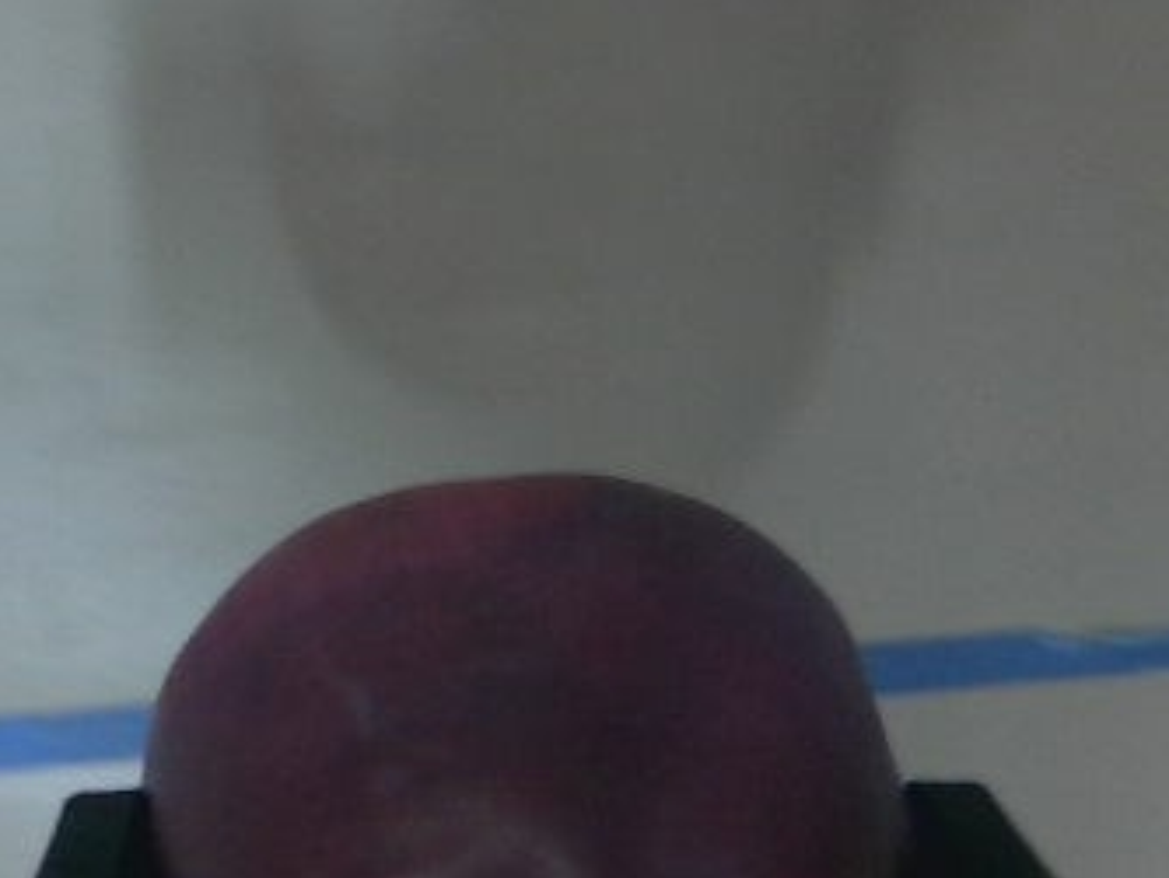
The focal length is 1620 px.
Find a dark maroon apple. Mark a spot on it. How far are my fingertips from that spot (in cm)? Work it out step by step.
Where the fingertips would meet: pixel (519, 852), depth ≈ 16.0 cm
Dark maroon apple: pixel (519, 771), depth ≈ 13.8 cm
Forward = object depth - fingertip depth = 13.8 - 16.0 = -2.2 cm
Right of the fingertips ≈ -0.2 cm
Down from the fingertips ≈ -1.5 cm
Total distance = √(forward² + right² + down²) = √((-2.2)² + (-0.2)² + (-1.5)²) = 2.7 cm
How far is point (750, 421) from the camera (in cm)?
24.1
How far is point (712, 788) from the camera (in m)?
0.139
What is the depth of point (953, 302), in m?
0.237
